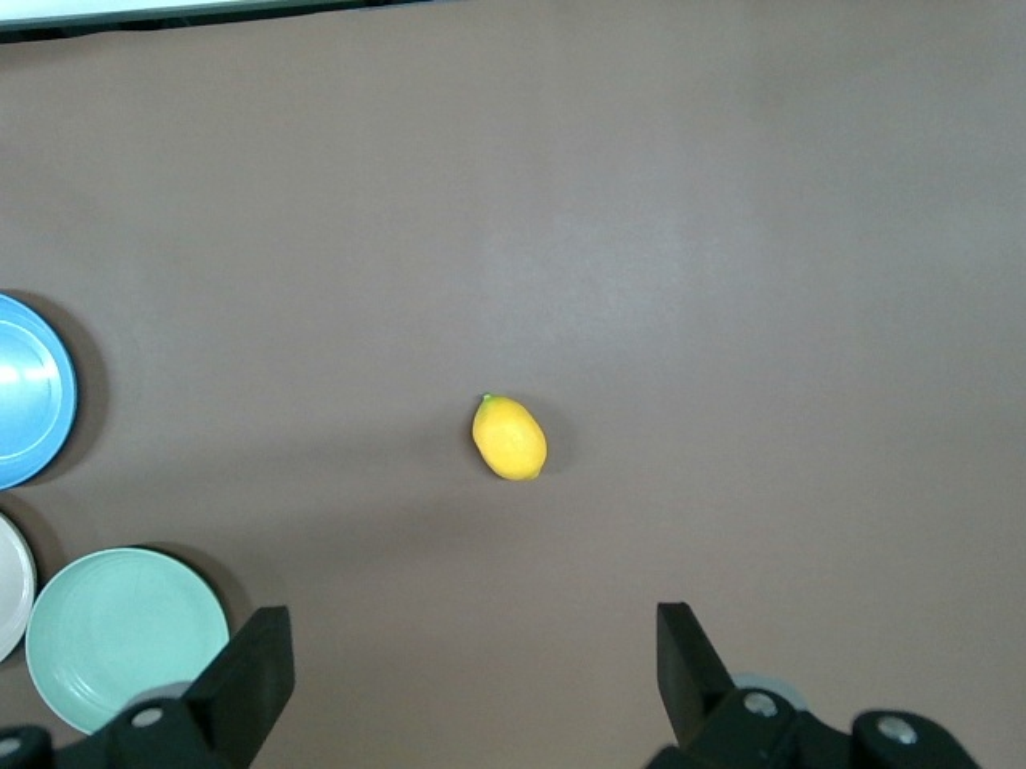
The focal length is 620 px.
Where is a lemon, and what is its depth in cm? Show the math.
Pixel: (507, 433)
Opposite edges: (473, 424), (546, 454)
Size in pixels = √((546 - 473)² + (454 - 424)²) = 79 px
Real size ≈ 7.5 cm
Depth = focal length × real size / size in pixels = 620 × 7.5 / 79 = 58.9 cm
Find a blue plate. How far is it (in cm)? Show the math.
Pixel: (37, 372)
Opposite edges: (38, 314), (38, 471)
Size in pixels = 471 - 314 = 157 px
Real size ≈ 15.4 cm
Depth = focal length × real size / size in pixels = 620 × 15.4 / 157 = 60.8 cm
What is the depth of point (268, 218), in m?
0.606
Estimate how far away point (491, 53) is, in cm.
59.5
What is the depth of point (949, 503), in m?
0.636
